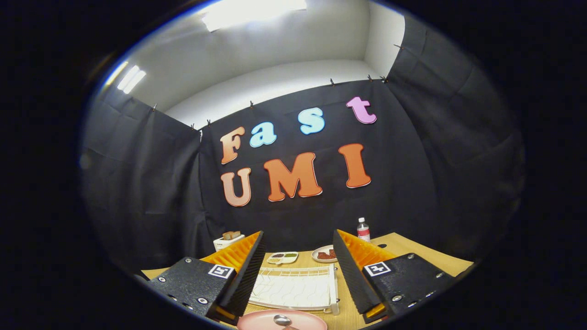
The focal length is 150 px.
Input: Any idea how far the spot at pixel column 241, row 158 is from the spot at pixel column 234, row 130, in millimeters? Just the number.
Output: 334
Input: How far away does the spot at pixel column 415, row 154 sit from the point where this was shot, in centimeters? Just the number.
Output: 76.8
